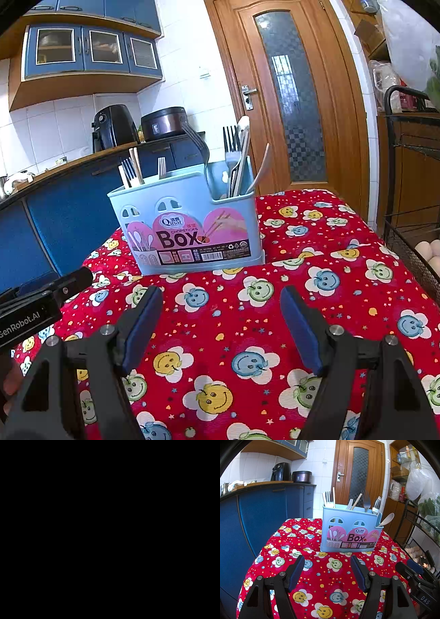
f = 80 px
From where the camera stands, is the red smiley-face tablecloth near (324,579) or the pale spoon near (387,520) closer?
red smiley-face tablecloth
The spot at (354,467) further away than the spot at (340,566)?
Yep
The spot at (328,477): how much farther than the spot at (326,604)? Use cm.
104.3
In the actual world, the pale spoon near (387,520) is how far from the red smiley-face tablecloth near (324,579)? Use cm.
25.4
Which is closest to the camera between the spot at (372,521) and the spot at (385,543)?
spot at (372,521)
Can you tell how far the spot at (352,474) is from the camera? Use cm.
107.6
